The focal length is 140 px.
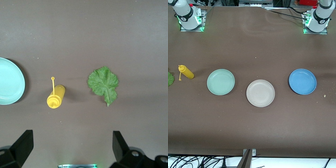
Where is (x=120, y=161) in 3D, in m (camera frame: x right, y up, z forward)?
(0.026, -0.056, 0.097)

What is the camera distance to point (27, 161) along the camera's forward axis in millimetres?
673

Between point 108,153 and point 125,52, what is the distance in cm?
48.1

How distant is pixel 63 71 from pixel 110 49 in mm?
208

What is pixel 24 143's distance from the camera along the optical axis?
0.418ft

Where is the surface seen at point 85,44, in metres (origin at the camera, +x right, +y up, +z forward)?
(0.006, 0.155, 0.533)

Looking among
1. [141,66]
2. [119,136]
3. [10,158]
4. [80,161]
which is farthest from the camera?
[80,161]

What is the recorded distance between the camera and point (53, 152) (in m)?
0.658

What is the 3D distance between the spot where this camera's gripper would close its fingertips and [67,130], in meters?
0.493

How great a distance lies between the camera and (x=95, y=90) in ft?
1.856

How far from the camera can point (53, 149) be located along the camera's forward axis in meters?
0.654

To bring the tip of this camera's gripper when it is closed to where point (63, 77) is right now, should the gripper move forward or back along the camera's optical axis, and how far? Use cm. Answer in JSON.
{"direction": "forward", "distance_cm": 40.3}

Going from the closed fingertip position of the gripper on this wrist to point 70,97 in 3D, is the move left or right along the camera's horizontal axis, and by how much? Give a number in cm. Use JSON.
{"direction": "left", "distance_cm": 4.8}

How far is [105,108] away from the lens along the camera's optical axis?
60.0cm

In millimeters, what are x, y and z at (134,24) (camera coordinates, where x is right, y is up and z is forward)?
(191, 226, 515)

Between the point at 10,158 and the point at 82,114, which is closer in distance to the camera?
the point at 10,158

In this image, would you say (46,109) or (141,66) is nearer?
(141,66)

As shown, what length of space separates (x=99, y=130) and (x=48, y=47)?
428 mm

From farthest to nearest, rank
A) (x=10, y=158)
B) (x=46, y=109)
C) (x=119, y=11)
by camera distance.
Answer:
(x=46, y=109)
(x=119, y=11)
(x=10, y=158)

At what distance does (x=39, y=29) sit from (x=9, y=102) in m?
0.325

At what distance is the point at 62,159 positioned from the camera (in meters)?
0.669

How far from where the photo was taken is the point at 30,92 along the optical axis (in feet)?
1.911

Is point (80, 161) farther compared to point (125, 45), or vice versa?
point (80, 161)

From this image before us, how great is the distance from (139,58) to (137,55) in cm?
1.5

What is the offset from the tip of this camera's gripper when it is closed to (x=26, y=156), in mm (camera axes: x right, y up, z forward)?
(-45, -11, -32)

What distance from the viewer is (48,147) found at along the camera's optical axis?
2.135 ft

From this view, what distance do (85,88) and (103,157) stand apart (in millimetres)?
367
